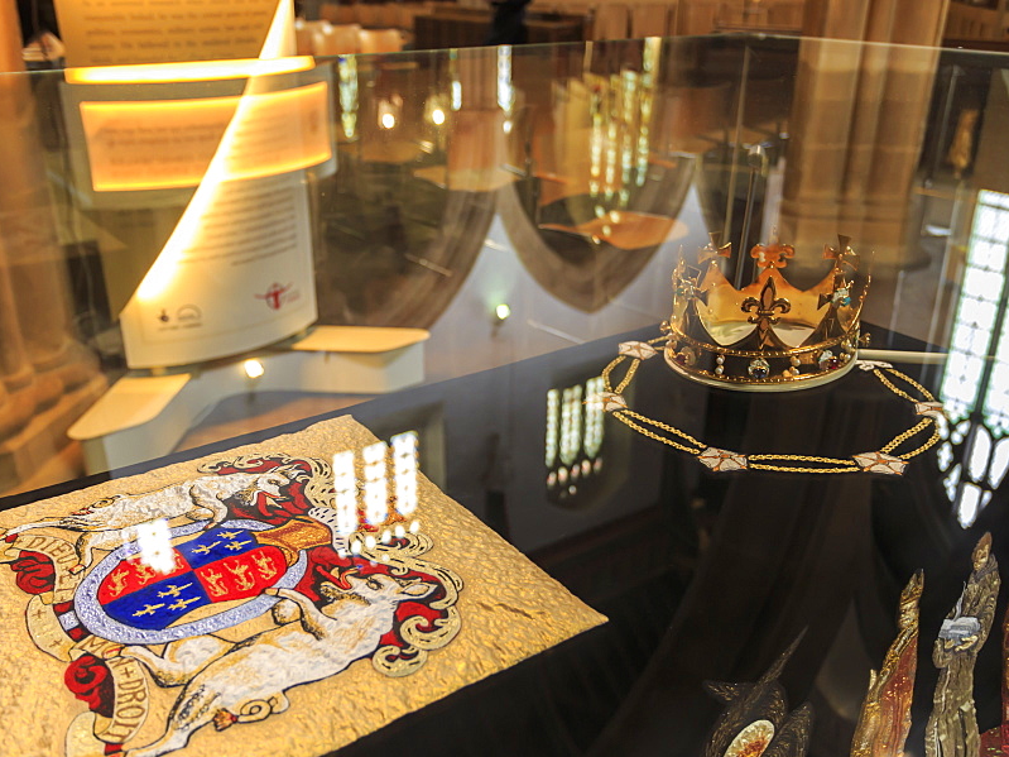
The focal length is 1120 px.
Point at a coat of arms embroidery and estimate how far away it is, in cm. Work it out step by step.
Location: (214, 605)
Edge pixels: (35, 643), (456, 575)
Apparent size = sqrt((456 - 35)**2 + (643 - 575)**2) = 426 px
Real size ~ 33.0 cm
Depth = focal length * real size / apparent size = 1120 * 33.0 / 426 = 86.8 cm
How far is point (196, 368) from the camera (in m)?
1.112
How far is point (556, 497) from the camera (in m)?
1.028
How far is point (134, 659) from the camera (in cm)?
81.1
